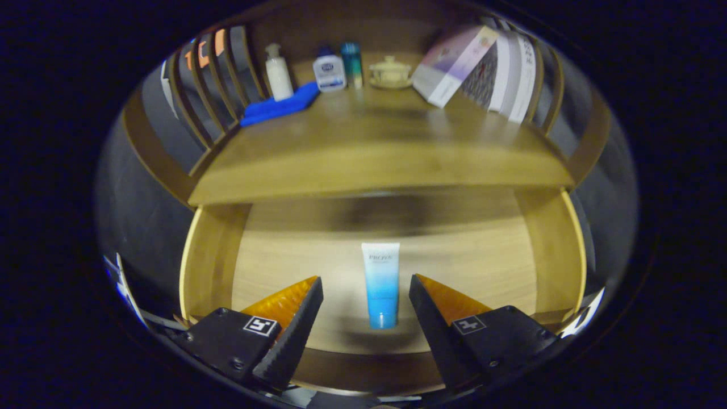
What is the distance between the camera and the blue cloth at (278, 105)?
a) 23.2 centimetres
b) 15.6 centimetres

a

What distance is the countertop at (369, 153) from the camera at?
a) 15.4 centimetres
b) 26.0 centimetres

a

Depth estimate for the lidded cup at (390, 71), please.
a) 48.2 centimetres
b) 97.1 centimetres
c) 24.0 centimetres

c

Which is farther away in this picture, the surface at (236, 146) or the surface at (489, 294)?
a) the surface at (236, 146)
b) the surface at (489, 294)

a

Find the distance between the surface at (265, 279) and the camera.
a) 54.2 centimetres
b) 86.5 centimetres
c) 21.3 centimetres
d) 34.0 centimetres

c

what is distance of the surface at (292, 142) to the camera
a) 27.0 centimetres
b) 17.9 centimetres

b

